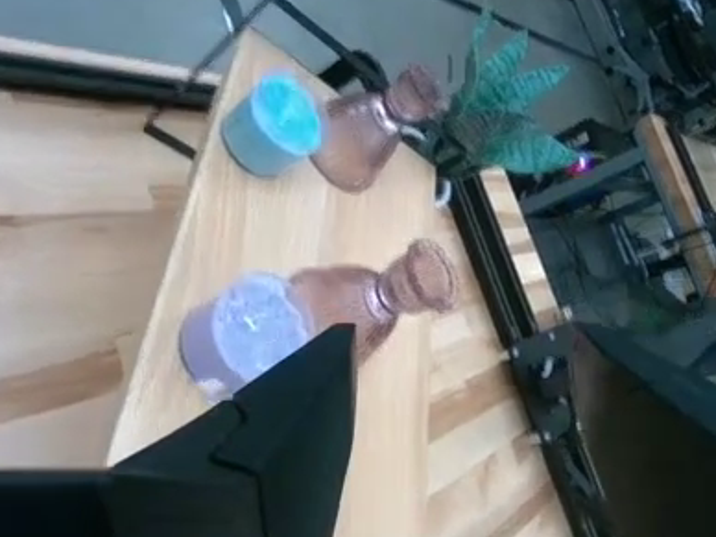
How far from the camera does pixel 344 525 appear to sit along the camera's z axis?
0.33 meters

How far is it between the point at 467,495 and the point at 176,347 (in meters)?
0.43

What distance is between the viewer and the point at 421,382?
1.366 ft

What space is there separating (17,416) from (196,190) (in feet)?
0.59

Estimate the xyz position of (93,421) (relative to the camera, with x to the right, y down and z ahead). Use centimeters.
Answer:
(-17.1, 9.9, 40.8)

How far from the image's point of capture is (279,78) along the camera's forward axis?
0.36 meters

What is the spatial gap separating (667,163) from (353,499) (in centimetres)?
200.6

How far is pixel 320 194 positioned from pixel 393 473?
0.618 feet

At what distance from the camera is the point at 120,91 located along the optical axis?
19.71 inches

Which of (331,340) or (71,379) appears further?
(71,379)

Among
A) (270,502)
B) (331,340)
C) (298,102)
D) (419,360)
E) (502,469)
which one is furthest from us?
(502,469)

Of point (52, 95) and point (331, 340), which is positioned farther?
point (52, 95)

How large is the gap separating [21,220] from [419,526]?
0.33m

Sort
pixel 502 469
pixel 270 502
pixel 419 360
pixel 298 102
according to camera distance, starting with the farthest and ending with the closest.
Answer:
1. pixel 502 469
2. pixel 419 360
3. pixel 298 102
4. pixel 270 502

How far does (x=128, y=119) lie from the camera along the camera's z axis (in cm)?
51.0

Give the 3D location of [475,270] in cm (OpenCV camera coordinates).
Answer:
(16.1, 0.2, 80.5)

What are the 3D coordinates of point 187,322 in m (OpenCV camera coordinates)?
(-0.082, 0.026, 0.301)

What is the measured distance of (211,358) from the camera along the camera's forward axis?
0.28 metres

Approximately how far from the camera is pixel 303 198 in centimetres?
40.2

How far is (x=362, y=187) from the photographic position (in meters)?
0.44

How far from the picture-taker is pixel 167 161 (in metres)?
0.52

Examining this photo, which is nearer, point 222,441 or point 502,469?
point 222,441

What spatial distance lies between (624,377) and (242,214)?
0.981 ft
